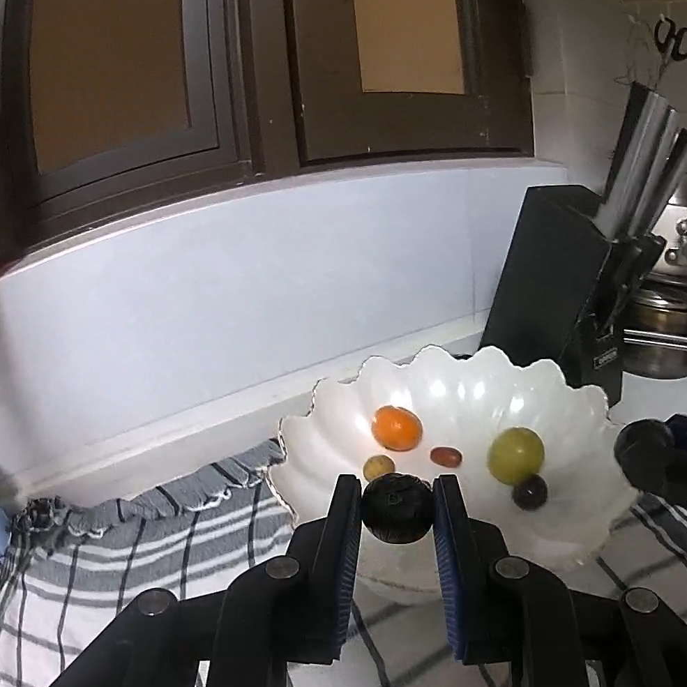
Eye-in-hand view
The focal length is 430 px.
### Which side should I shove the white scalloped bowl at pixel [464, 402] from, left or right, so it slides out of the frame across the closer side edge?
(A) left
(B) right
A

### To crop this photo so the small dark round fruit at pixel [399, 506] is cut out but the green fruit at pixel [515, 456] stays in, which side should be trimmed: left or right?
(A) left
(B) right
A

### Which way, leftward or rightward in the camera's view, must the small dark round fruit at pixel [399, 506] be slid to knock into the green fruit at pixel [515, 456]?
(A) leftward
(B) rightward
B

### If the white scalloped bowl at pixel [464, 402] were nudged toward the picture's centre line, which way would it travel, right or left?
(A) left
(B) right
A

